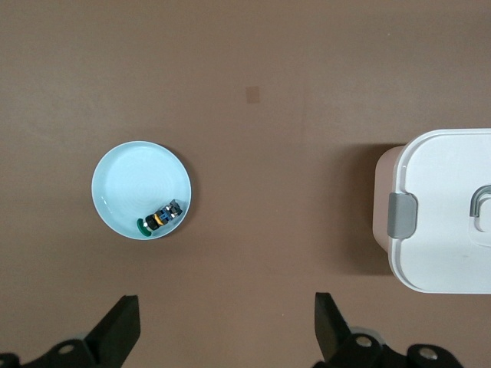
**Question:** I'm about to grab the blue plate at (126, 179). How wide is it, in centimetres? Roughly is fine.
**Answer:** That'd be about 19 centimetres.

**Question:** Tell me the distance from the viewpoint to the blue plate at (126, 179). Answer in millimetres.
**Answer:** It's 563 millimetres away.

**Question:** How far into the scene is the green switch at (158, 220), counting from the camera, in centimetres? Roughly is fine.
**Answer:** Looks like 54 centimetres.

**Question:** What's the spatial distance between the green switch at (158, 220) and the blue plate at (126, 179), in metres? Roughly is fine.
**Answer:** Somewhere around 0.11 metres.

